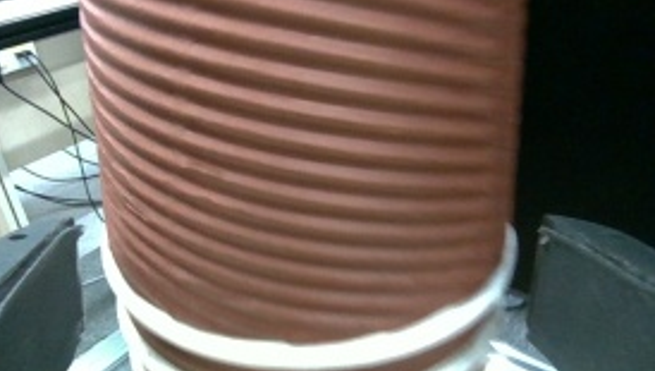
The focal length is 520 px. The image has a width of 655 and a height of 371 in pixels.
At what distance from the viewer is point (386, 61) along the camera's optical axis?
6.8 cm

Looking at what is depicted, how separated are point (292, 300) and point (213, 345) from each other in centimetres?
1.4

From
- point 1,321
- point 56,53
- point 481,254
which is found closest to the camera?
point 1,321

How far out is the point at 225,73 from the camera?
6.7 cm

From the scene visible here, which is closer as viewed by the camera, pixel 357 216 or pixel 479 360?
pixel 357 216

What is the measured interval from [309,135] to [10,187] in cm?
153.5

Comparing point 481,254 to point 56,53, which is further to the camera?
point 56,53

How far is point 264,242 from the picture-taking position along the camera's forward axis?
7.3 centimetres

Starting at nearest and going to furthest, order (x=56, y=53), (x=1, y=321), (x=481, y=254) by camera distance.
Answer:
(x=1, y=321) < (x=481, y=254) < (x=56, y=53)

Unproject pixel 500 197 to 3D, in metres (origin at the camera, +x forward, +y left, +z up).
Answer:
(0.091, -0.029, -0.002)

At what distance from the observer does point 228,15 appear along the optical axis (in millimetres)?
64

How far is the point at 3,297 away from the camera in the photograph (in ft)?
0.215

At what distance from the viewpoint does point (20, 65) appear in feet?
4.112

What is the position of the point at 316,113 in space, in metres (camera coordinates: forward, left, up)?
(0.069, 0.002, 0.009)

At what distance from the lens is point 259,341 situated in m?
0.079

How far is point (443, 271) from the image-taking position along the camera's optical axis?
0.086 m

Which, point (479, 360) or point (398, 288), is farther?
point (479, 360)

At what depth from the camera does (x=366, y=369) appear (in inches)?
3.36

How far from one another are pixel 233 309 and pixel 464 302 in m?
0.043

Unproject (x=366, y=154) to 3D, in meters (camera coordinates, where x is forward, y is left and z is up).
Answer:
(0.072, -0.005, 0.004)

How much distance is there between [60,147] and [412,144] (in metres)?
1.566

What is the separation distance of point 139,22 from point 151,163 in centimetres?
2.0
